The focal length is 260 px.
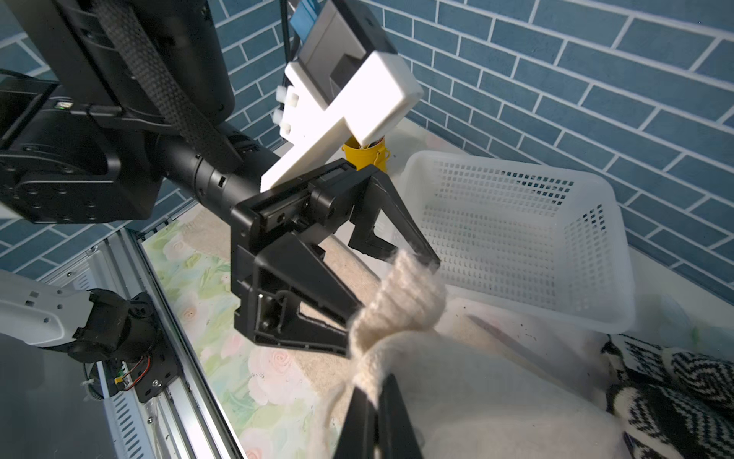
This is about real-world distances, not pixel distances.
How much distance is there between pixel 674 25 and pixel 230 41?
0.74 m

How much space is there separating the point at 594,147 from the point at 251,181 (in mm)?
566

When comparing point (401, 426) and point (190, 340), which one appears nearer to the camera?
point (401, 426)

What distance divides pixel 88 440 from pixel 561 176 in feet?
2.96

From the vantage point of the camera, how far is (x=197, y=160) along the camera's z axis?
15.9cm

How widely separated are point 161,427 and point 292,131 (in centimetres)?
53.0

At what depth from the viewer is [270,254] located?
0.415 feet

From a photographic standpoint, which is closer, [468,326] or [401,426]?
[401,426]

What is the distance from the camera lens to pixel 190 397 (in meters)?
0.44

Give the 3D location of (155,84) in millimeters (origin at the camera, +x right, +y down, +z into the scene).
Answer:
(-95, -63, 114)

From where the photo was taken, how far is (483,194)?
532mm

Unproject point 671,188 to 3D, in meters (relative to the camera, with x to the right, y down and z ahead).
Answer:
(0.475, -0.069, 0.402)

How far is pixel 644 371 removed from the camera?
12.68 inches

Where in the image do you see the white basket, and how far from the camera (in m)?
(595, 186), 0.439 m

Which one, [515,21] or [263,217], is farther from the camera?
[515,21]

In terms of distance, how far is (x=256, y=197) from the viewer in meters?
0.13

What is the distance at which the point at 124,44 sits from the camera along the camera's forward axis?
106 mm

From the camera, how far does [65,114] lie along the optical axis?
0.13 m
